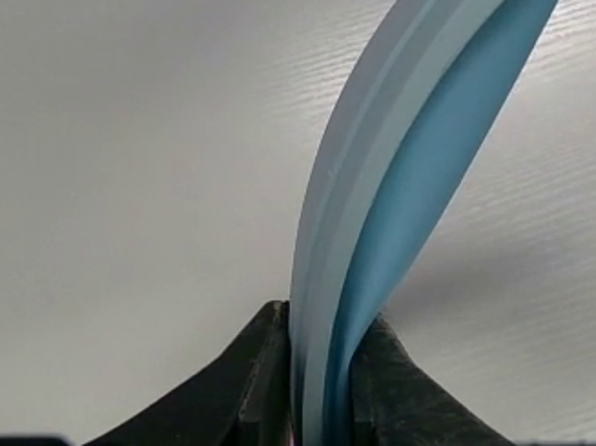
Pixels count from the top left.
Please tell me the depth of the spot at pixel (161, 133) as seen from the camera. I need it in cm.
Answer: Approximately 34.0cm.
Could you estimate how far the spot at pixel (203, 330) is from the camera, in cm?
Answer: Approximately 33.2cm.
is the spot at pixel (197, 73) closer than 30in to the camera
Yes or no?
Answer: Yes.
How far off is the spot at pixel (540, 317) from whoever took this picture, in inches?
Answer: Approximately 12.9in.
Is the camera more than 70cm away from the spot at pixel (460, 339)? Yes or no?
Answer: No.
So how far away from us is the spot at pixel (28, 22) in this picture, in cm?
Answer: Approximately 34.7cm.
